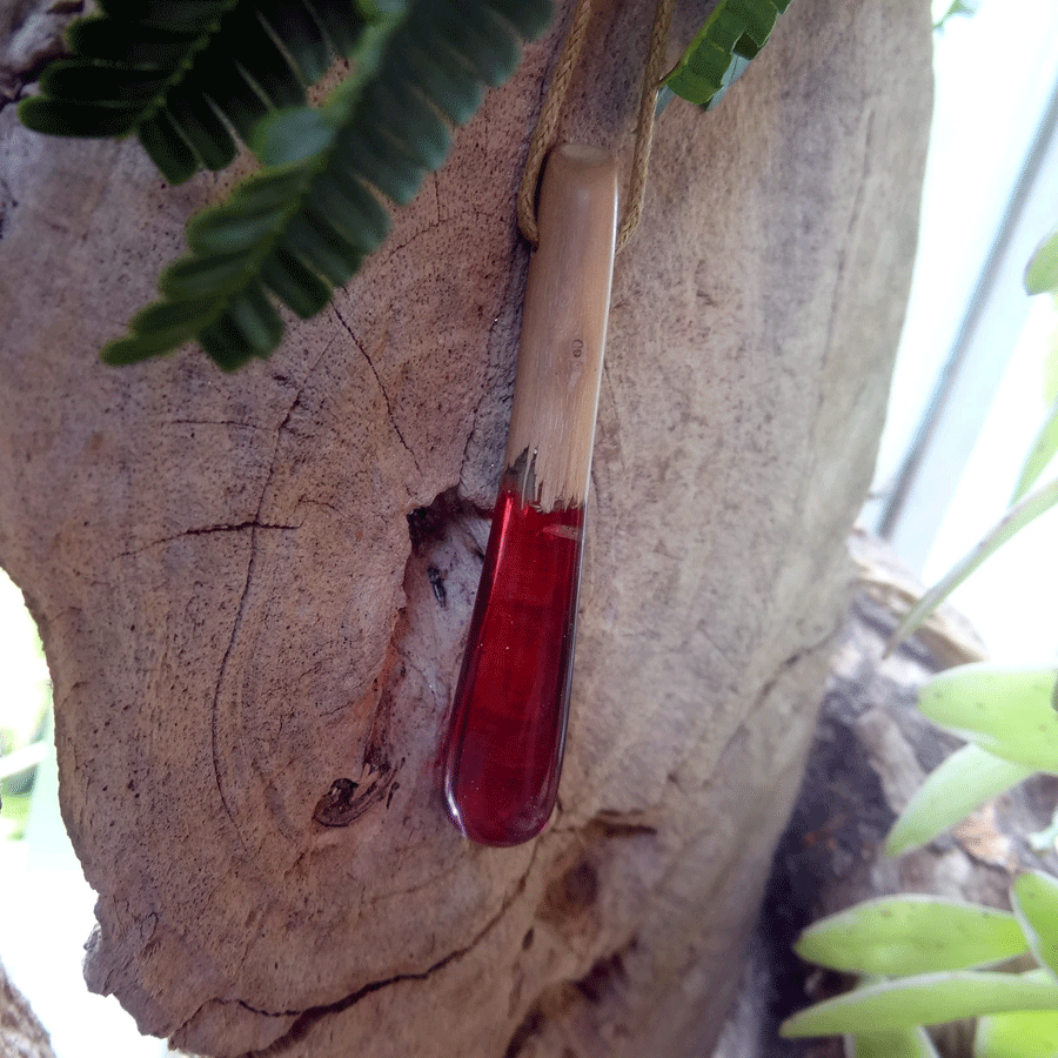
[INFO] size winner the speckled succulent leaf @ 911,937 or the hanging pendant: the hanging pendant
[INFO] the hanging pendant @ 537,521 to the speckled succulent leaf @ 911,937 straight line: 8.1 centimetres
[INFO] the speckled succulent leaf @ 911,937 width across: 1.0 centimetres
